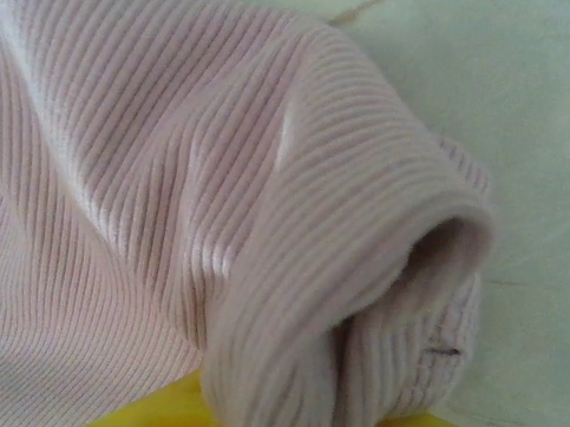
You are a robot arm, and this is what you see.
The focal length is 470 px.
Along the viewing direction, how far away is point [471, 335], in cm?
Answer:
7.8cm.
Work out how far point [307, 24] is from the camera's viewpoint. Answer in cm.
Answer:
7.3cm.
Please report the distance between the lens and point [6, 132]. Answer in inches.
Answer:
3.6in.
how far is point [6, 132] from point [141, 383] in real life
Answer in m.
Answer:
0.061m.
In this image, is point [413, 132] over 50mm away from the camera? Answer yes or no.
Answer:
Yes.
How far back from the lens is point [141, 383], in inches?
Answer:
3.9in.
